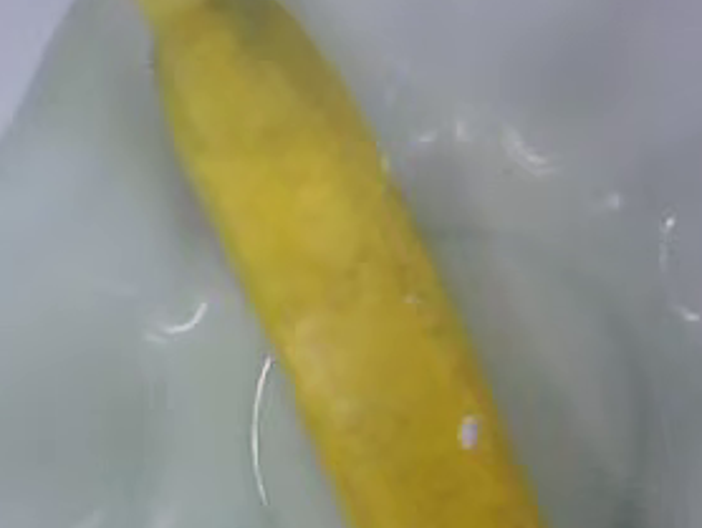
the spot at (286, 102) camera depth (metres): 0.247
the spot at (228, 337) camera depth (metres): 0.276
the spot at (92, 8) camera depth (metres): 0.272
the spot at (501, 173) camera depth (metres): 0.276
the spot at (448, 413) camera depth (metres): 0.245
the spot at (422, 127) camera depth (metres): 0.274
